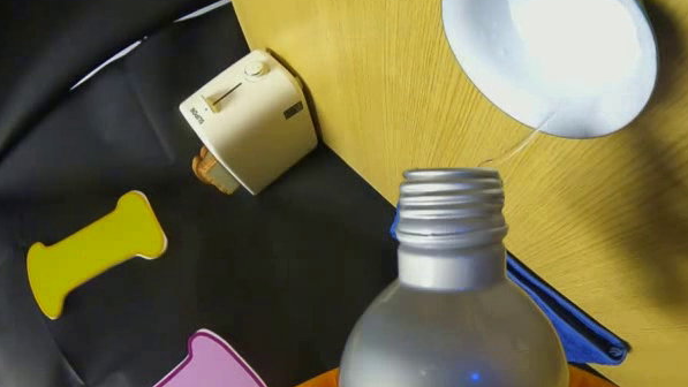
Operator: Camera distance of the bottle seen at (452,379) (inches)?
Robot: 2.6 in
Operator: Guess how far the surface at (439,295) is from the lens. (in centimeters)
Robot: 7.9 cm
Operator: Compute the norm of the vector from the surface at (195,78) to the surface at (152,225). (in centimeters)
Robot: 26.9 cm
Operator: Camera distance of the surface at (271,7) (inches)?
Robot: 13.3 in
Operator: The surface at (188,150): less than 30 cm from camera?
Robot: no
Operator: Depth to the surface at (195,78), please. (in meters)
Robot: 0.560 m
